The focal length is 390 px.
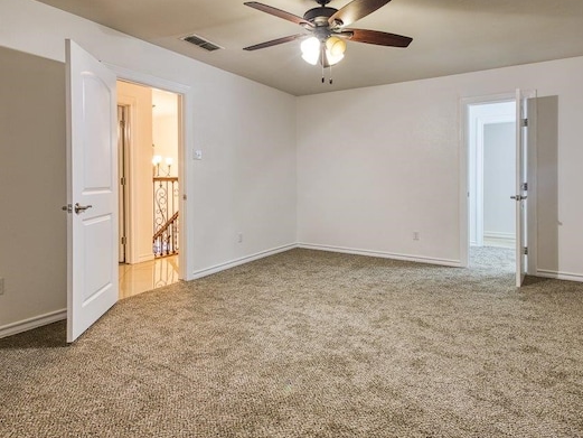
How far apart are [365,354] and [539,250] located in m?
3.06

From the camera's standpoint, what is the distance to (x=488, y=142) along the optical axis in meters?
7.33

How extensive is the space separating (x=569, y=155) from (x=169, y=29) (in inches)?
164

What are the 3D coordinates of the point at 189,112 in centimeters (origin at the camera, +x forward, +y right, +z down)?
(416, -109, -113)

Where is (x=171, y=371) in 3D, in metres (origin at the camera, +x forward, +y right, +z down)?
(2.20, -0.67, 0.86)

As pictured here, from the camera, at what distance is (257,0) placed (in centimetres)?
276

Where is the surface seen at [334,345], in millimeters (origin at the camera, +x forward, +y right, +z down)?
(2539, 277, 825)

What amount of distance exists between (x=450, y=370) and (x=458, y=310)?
111cm

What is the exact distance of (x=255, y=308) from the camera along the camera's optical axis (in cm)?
327

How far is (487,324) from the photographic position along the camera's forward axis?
2.88 metres

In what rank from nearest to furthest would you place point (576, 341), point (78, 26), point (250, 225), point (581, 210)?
1. point (576, 341)
2. point (78, 26)
3. point (581, 210)
4. point (250, 225)

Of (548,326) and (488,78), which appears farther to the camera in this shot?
(488,78)

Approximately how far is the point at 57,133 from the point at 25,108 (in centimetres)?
27

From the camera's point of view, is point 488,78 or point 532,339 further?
point 488,78

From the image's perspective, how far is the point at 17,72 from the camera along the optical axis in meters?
2.73

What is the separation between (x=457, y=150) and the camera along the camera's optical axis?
480 cm

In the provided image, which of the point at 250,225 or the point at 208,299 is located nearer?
the point at 208,299

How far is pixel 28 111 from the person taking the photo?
282cm

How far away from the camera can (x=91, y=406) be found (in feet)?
6.13

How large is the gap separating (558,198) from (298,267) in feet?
9.83

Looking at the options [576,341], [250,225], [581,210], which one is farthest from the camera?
[250,225]

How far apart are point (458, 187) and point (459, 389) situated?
3335 millimetres

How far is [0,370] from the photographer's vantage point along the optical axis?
223 centimetres
